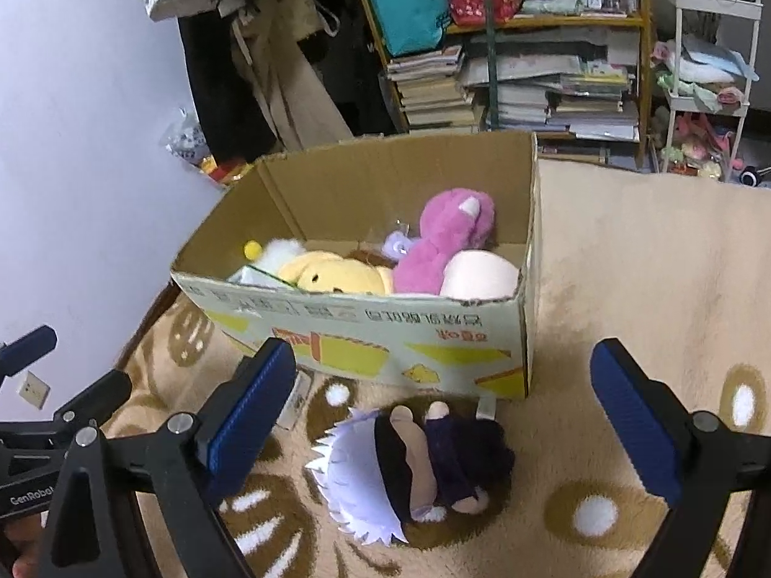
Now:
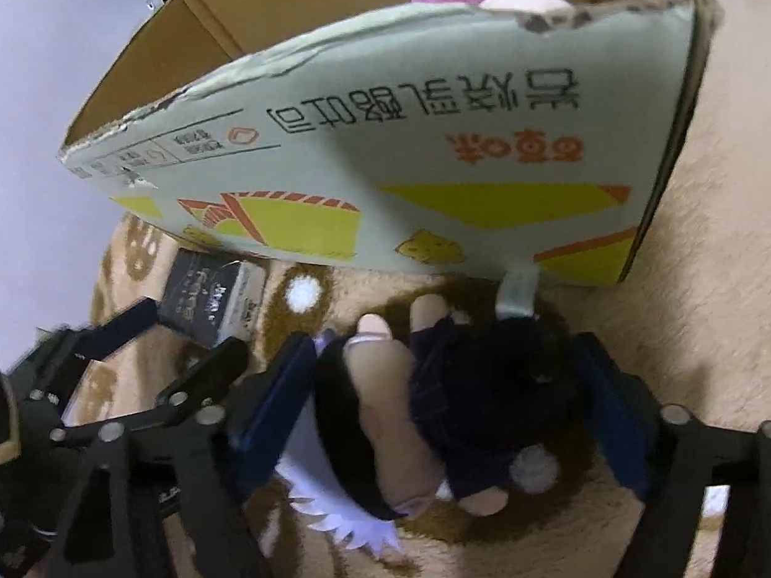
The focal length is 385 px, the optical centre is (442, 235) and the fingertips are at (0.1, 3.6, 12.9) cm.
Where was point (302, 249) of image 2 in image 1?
[343, 368]
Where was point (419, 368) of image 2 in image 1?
[431, 438]
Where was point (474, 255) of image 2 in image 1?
[444, 379]
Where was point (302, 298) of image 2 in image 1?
[337, 397]
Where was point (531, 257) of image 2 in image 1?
[473, 381]
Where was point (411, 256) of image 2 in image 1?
[410, 377]
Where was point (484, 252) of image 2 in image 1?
[449, 377]
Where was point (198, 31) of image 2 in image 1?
[266, 199]
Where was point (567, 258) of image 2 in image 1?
[492, 382]
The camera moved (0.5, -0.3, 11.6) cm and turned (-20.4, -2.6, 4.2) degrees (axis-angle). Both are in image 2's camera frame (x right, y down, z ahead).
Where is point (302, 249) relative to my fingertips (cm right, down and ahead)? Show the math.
Same point in image 1: (343, 368)
Lens distortion: small
Corrected for the turn = (343, 368) rotated by (20.4, 2.6, -4.2) degrees = (371, 231)
Shift in x = 371 - 302 = 69 px
Pixels from centre = 371 - 442 = -71 px
Depth = (focal length * move right - pixels from centre * move ahead) / shift = (385 * 0.5 - (-71) * 11.6) / 69 = (192.5 - (-823.6)) / 69 = 1016.1 / 69 = 14.7 cm
Right of the camera ≈ -5.7 cm
Down from the camera ≈ 0.6 cm
Offset = (right, down, depth) - fingertips = (-5.7, 0.6, 14.7) - (0.1, 3.6, 12.9) = (-5.8, -3.0, 1.8) cm
Would closing now pinch that exact spot? no
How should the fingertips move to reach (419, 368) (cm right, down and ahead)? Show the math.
Same point in image 1: (431, 438)
Lens distortion: too large to triangulate
Depth by eye ≈ 10.7 cm
Right of the camera ≈ -0.7 cm
Down from the camera ≈ 3.9 cm
Offset = (right, down, depth) - fingertips = (-0.7, 3.9, 10.7) - (0.1, 3.6, 12.9) = (-0.8, 0.3, -2.2) cm
Would closing now pinch that exact spot? yes
